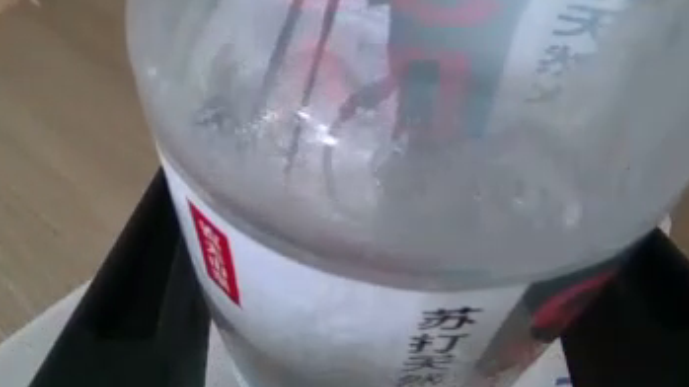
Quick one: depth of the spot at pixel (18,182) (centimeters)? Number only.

36.8

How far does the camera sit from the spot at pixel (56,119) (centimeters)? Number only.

40.0

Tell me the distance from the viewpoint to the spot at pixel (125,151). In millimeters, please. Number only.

377

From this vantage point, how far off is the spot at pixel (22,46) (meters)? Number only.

0.451

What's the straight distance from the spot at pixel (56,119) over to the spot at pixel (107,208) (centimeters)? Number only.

9.2

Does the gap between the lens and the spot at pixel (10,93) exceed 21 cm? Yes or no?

yes

